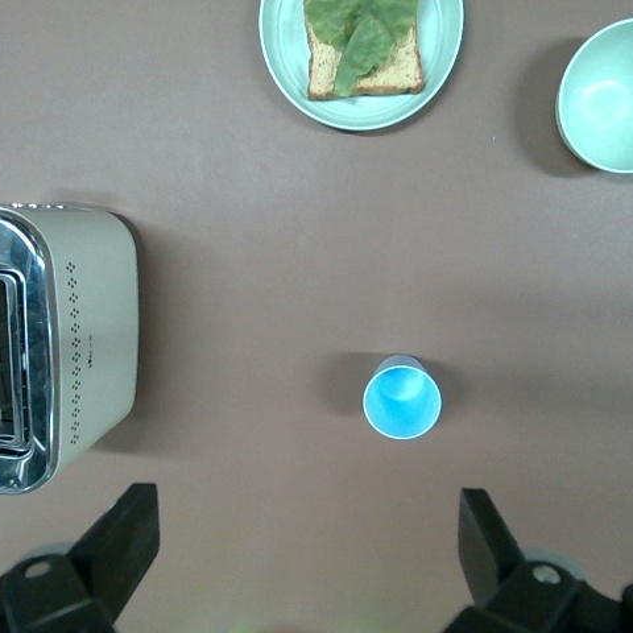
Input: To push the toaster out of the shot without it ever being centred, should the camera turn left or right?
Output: right
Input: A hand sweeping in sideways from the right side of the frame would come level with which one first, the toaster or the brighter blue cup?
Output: the brighter blue cup
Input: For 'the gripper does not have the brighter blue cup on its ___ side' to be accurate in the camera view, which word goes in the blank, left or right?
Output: left
